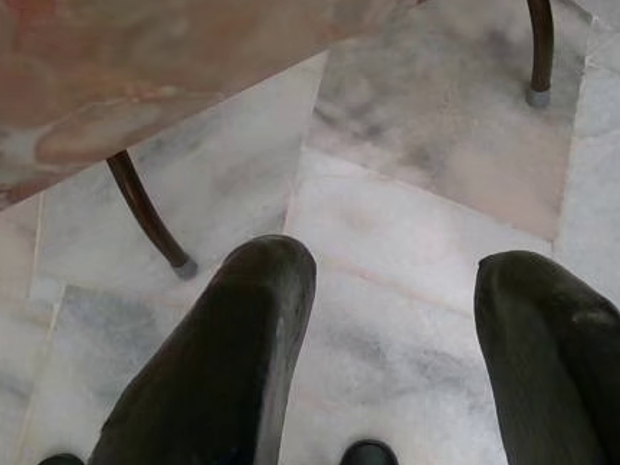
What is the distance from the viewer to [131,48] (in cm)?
38.6

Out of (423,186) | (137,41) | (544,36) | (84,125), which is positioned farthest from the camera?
(423,186)

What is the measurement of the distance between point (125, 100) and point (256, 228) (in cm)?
29.5

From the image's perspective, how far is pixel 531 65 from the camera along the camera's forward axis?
70.5 cm

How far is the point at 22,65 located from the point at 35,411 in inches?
18.83

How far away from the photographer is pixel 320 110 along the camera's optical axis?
0.723 meters

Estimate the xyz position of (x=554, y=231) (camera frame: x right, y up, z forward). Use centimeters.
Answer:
(29.0, 0.2, 66.4)

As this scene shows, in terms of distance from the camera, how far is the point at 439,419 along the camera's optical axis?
633 mm

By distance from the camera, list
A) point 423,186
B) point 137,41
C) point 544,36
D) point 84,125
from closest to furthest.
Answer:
point 137,41 < point 84,125 < point 544,36 < point 423,186

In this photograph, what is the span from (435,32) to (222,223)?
36.4cm

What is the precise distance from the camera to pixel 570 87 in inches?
27.37

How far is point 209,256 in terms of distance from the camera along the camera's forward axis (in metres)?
0.702

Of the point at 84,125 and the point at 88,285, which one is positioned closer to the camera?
the point at 84,125

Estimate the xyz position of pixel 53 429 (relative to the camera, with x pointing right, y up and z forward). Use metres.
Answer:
(-0.298, -0.230, 0.684)

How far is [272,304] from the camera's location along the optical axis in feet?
0.255

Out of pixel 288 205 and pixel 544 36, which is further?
pixel 288 205

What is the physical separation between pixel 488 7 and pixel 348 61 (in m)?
0.194

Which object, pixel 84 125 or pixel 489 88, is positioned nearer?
pixel 84 125

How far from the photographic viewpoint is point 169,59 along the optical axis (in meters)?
0.412

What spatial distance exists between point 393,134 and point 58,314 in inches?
18.27

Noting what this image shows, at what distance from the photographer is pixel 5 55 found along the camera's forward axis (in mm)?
348

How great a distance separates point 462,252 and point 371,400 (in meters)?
0.201

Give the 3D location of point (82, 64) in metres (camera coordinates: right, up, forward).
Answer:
(-0.147, 0.109, 0.380)
